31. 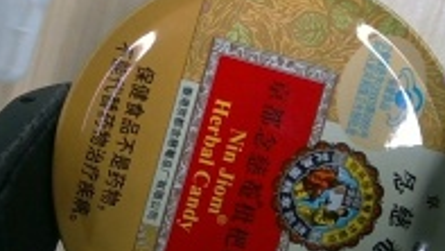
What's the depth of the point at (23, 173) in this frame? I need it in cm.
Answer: 7.4
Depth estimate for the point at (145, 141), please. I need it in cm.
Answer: 7.8
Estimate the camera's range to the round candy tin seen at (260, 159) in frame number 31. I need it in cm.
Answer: 7.9
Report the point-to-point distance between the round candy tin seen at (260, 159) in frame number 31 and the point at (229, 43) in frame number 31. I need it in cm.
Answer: 1.9
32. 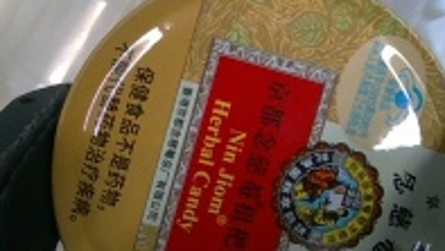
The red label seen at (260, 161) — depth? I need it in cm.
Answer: 7.9
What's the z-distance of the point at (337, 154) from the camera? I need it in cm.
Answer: 7.9
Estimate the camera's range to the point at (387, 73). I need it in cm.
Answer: 7.8
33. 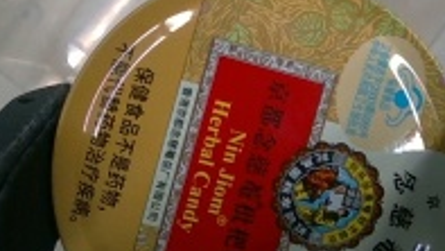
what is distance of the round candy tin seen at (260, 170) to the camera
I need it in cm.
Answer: 7.9
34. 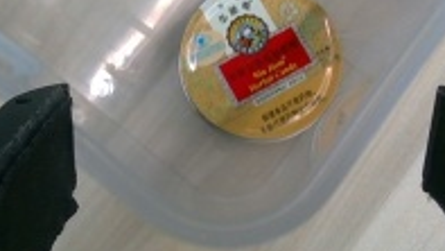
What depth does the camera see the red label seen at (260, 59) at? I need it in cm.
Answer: 20.9
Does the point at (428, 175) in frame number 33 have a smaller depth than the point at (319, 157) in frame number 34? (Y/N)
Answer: Y
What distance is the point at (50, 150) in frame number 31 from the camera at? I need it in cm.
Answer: 8.4
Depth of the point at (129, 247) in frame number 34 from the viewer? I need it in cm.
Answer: 22.7
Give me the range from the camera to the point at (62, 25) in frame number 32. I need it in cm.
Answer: 22.9
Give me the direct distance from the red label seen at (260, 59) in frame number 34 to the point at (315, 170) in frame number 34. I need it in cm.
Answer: 5.9
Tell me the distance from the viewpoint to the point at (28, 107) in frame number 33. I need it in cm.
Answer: 8.6
